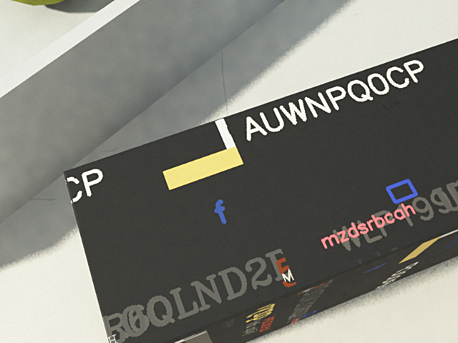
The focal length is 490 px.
how about the surface at x=403, y=61, is it farther than 40 cm from the camera
Answer yes or no.
No.
how about the surface at x=444, y=161, is it farther than 30 cm from the camera
Answer yes or no.
No.
how about the surface at x=109, y=56, is it farther than 38 cm from the camera
Answer yes or no.
No.
how about the surface at x=28, y=203, is it farther than 44 cm from the camera
Answer yes or no.
No.
how about the surface at x=38, y=187, is it farther than 60 cm from the camera
Answer yes or no.
No.
